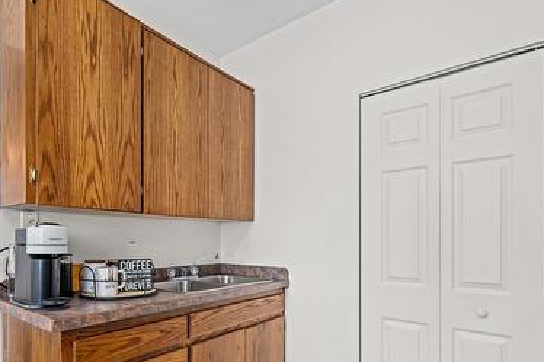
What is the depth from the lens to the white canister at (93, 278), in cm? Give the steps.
Edges: (93, 260), (93, 296)
True span across the line of sight ≈ 16.4 cm
Span in pixels = 296 - 260 = 36 px
Focal length ≈ 360 px
Depth = focal length · true span / span in pixels = 360 · 16.4 / 36 = 164.0 cm
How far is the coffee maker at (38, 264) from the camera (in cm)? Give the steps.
Edges: (42, 222), (41, 307)
True span across the line of sight ≈ 34.6 cm
Span in pixels = √((42 - 41)² + (307 - 222)²) = 85 px
Depth = focal length · true span / span in pixels = 360 · 34.6 / 85 = 146.5 cm
